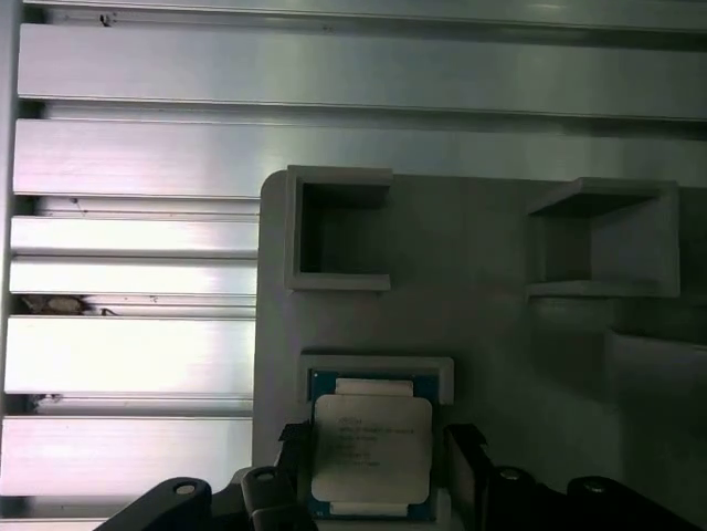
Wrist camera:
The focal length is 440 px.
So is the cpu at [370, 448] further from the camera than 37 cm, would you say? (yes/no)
No

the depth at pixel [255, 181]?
17.9 cm

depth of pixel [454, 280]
17.5 cm

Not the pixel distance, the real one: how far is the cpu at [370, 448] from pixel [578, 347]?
9.3 cm

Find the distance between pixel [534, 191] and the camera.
17.8 cm

